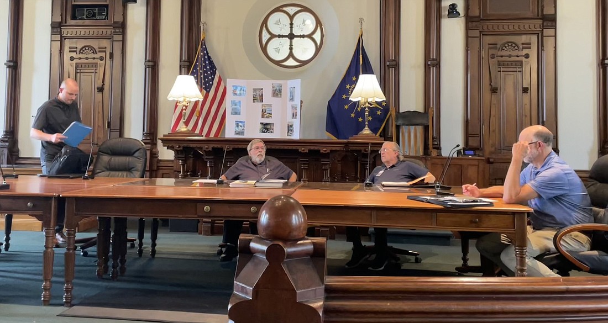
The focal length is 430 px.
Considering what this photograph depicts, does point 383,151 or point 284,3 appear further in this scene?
point 284,3

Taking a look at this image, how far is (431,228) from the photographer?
6.81ft

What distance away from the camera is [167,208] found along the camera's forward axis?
2.30m

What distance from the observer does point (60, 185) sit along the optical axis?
2748mm

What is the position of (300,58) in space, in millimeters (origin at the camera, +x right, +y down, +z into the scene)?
(-52, -1479, 6125)

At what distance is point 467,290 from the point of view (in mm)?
613

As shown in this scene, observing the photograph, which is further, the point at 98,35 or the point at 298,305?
the point at 98,35

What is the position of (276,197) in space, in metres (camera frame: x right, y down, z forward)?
(-0.04, 0.05, 0.60)

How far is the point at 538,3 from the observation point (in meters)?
5.52

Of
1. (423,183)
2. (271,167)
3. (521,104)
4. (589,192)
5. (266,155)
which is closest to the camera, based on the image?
(589,192)

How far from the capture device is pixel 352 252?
3.85 metres

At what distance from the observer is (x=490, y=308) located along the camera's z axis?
607 millimetres

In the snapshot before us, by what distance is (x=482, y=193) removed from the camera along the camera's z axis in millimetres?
2648

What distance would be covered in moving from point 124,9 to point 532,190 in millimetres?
5783

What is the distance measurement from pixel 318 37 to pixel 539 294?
5815mm

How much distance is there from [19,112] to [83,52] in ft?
4.00

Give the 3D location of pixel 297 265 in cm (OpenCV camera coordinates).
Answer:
(-1, 14, 57)

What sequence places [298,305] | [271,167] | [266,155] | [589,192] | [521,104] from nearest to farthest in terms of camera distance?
[298,305] < [589,192] < [271,167] < [266,155] < [521,104]

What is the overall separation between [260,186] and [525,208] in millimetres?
1606

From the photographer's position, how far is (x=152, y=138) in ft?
19.4

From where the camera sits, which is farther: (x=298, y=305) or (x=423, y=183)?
(x=423, y=183)

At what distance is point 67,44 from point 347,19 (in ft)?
13.0

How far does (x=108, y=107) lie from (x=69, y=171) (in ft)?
8.49
